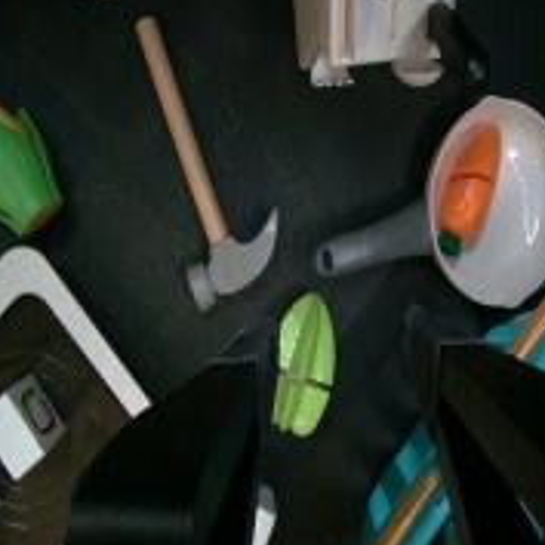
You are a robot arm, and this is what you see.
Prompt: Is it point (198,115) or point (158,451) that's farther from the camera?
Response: Point (198,115).

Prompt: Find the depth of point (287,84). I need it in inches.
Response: 14.0 inches.

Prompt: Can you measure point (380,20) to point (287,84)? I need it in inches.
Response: 5.1 inches.

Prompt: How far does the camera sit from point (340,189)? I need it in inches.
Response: 14.3 inches.

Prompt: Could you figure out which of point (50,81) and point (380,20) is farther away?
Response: Point (50,81).

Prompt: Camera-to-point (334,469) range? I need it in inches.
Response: 14.9 inches.

